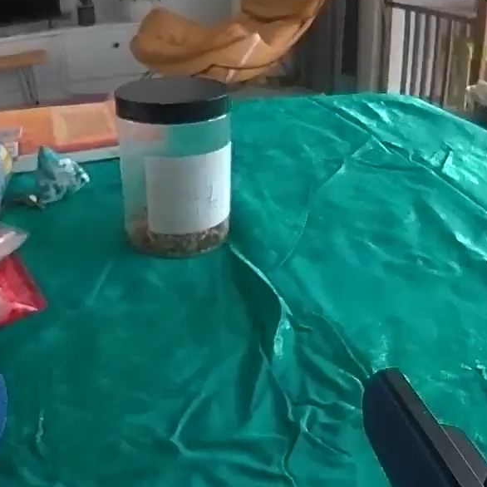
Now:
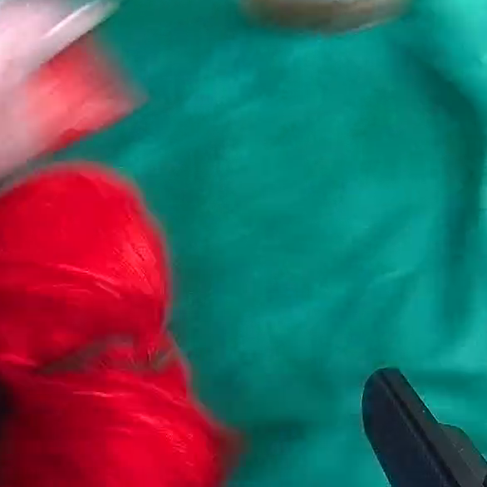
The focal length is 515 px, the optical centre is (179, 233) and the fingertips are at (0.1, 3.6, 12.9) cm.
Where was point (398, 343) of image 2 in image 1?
[208, 428]
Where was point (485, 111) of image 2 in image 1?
[274, 298]
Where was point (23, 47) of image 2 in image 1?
out of view
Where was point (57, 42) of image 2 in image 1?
out of view
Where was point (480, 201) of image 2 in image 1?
[270, 348]
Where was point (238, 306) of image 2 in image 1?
[106, 417]
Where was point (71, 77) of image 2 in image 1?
[3, 283]
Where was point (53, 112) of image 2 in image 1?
out of view
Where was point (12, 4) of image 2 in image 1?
out of view
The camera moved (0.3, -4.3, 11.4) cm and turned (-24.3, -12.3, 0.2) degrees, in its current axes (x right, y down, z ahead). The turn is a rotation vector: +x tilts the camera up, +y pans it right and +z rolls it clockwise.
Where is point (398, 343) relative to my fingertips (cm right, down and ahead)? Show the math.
Same point in image 1: (208, 428)
Lens distortion: large, but it has little effect on this depth
With the camera's turn undone = (208, 428) rotated by (24.3, 12.3, -0.2) degrees = (318, 202)
Parallax in y = 202 − 343 = -141 px
Pixels from centre = 202 − 233 = -31 px
Depth = (focal length × move down − pixels from centre × move ahead) ÷ parallax = (515 × (-4.3) − (-31) × 11.4) ÷ (-141) = (-2214.5 − (-353.4)) ÷ (-141) = -1861.1 ÷ (-141) = 13.2 cm
Right of the camera ≈ 6.1 cm
Down from the camera ≈ 3.1 cm
From the fingertips = (right, down, depth) − fingertips = (6.1, 3.1, 13.2) − (0.1, 3.6, 12.9) = (6.0, -0.5, 0.3) cm
If I closed now, would that point be between the fingertips? no
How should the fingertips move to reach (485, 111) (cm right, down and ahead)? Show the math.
Same point in image 1: (274, 298)
Lens distortion: too large to triangulate
Depth by eye ≈ 18.0 cm
Right of the camera ≈ 12.6 cm
Down from the camera ≈ -5.0 cm
From the fingertips = (right, down, depth) − fingertips = (12.6, -5.0, 18.0) − (0.1, 3.6, 12.9) = (12.5, -8.6, 5.1) cm
If I closed now, would that point be between the fingertips? no
